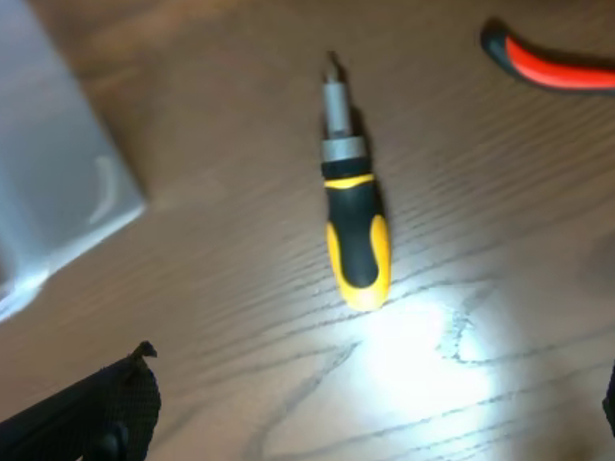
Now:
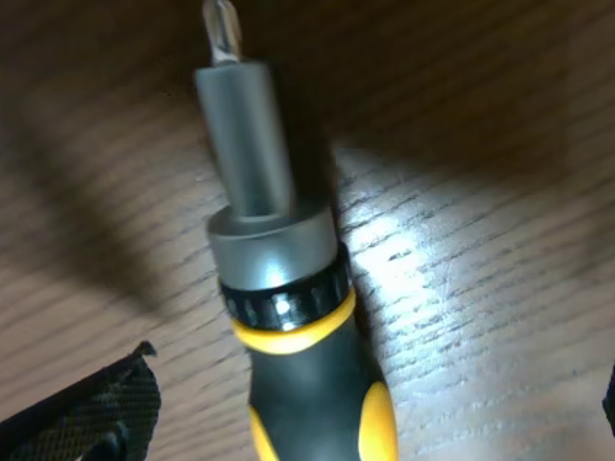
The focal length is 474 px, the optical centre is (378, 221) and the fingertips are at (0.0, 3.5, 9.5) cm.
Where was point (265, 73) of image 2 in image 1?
[342, 88]
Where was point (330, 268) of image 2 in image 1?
[363, 157]
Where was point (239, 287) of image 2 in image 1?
[328, 160]
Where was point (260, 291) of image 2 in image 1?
[334, 161]
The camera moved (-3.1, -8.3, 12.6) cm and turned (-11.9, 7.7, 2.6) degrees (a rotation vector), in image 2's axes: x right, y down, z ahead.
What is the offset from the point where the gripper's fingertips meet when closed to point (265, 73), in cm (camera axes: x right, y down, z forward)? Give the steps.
Match in image 1: (342, 88)
Lens distortion: too large to triangulate
Depth by eye ≈ 7.5 cm
Right of the camera = (x - centre x) * depth / focal length = (265 - 378) * 7.5 / 474 = -1.8 cm
Down from the camera = (y - centre y) * depth / focal length = (73 - 221) * 7.5 / 474 = -2.3 cm
From the fingertips = (right, down, depth) - fingertips = (-1.8, -2.3, 7.5) - (0.0, 3.5, 9.5) = (-1.8, -5.8, -2.0) cm
Between the fingers? no
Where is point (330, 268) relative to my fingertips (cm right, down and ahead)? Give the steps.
Match in image 1: (363, 157)
Lens distortion: small
With the camera's turn undone = (363, 157) rotated by (11.9, -7.7, -2.6) degrees = (290, 53)
Shift in y = 53 - 268 = -215 px
Pixels from centre = 53 - 221 = -168 px
Depth = (focal length * move down - pixels from centre * move ahead) / shift = (474 * (-8.3) - (-168) * 12.6) / (-215) = (-3934.2 - (-2116.8)) / (-215) = -1817.4 / (-215) = 8.5 cm
Right of the camera = (x - centre x) * depth / focal length = (330 - 378) * 8.5 / 474 = -0.9 cm
Down from the camera = (y - centre y) * depth / focal length = (268 - 221) * 8.5 / 474 = 0.8 cm
From the fingertips = (right, down, depth) - fingertips = (-0.9, 0.8, 8.5) - (0.0, 3.5, 9.5) = (-0.9, -2.7, -1.0) cm
Between the fingers? no
